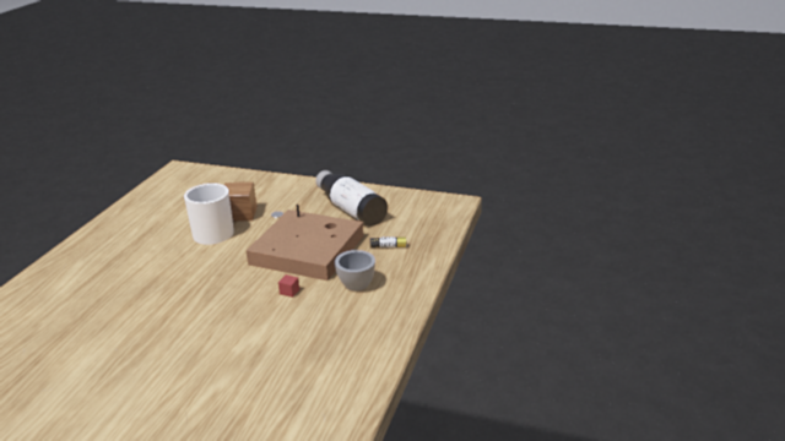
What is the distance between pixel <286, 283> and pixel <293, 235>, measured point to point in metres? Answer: 0.107
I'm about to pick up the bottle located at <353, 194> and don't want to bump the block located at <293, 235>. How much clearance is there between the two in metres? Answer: 0.014
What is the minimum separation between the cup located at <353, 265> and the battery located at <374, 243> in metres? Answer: 0.060
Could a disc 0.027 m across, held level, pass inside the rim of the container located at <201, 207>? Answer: Yes
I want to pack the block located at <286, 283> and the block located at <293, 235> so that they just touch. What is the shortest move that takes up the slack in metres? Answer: 0.028
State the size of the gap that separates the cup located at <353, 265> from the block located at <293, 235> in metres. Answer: 0.014
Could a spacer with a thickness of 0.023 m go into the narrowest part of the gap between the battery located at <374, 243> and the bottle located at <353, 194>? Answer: Yes
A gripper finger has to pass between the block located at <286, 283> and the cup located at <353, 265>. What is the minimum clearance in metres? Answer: 0.048
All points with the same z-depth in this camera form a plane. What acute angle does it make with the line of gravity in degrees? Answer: 30
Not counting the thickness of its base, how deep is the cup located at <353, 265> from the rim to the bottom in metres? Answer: 0.033
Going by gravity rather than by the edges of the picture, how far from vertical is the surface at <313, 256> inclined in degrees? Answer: 88
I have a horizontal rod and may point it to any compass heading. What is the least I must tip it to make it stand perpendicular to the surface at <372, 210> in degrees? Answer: 1
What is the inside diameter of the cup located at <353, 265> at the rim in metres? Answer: 0.042
